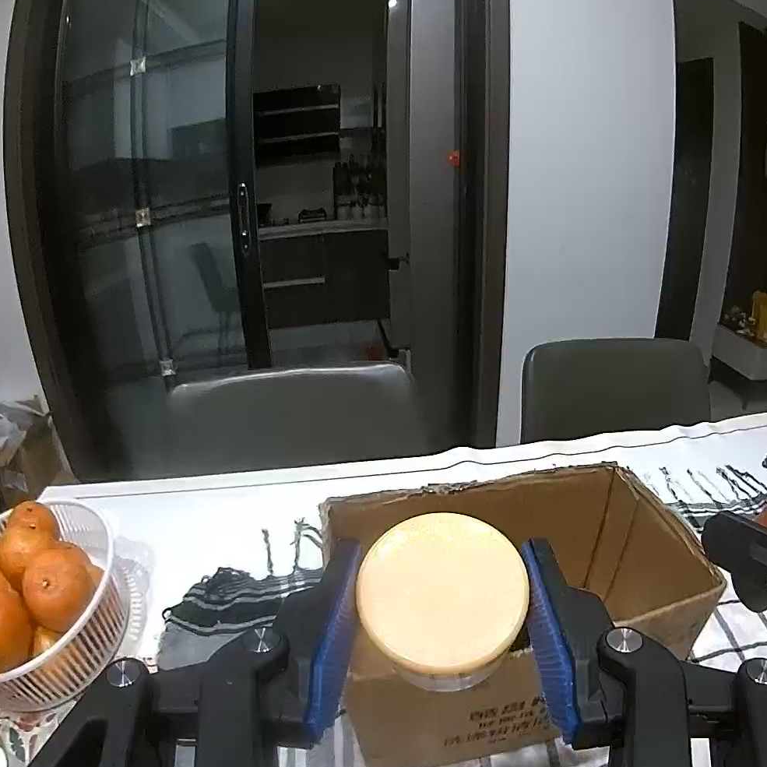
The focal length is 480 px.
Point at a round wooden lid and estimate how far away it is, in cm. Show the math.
Position in the image: (440, 583)
Edges: (357, 594), (528, 594)
Span in pixels = 528 - 357 = 171 px
Physical span: about 3.7 cm
Depth = focal length * physical span / span in pixels = 480 * 3.7 / 171 = 10.4 cm
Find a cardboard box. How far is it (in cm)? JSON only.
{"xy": [617, 541], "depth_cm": 37.2}
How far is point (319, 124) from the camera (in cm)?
273.4
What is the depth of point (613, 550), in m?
0.379
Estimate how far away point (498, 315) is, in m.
1.446
